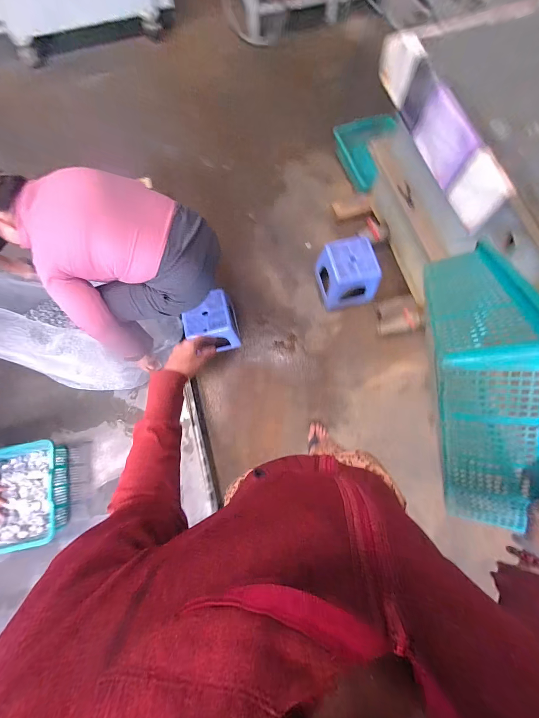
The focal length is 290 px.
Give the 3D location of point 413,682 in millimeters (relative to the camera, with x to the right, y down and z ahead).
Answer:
(66, 150, 134)

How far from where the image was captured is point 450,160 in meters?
0.961

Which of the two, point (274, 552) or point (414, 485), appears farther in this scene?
point (414, 485)

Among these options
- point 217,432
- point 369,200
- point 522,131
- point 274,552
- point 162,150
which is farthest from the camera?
point 162,150

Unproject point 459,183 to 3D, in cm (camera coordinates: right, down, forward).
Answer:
(62.2, -57.7, 95.0)

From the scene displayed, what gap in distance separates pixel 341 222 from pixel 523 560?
5.869 ft

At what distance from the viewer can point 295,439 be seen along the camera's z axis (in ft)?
4.601

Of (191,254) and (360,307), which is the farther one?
(360,307)

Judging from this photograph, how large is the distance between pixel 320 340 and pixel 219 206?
1036mm

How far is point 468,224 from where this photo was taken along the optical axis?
0.935m

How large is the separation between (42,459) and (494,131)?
6.709ft

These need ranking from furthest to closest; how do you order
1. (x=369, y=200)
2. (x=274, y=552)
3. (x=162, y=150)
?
(x=162, y=150)
(x=369, y=200)
(x=274, y=552)

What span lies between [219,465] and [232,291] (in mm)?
912

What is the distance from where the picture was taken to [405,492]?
128.8 cm

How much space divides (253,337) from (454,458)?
118.8 centimetres

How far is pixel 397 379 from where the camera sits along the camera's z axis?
136.5 cm

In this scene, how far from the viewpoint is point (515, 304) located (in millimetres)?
388

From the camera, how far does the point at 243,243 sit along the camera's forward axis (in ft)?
5.502

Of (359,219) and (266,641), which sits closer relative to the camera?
(266,641)

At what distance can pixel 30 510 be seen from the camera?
1.125m

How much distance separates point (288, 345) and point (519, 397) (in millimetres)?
1190

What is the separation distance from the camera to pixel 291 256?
5.519 feet

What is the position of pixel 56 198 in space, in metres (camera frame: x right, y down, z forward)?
(-0.575, -0.433, 0.782)
